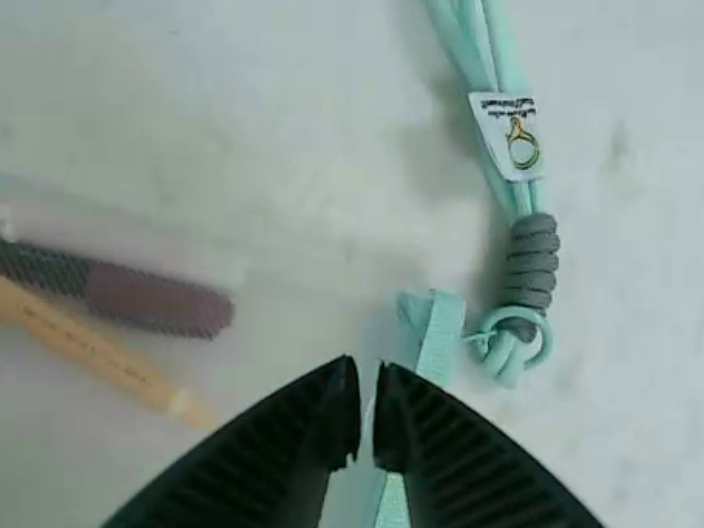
What is the depth value of the spot at (238, 354)? Report lengths in inches. Digits only.
8.3
Can you tell how far the grey knot at (533, 257) is from the camera? Report lengths in inches. Digits only.
8.4
From this vantage point, how far off is the teal zip tape at (420, 318)? Report lengths in inches. Digits only.
8.3
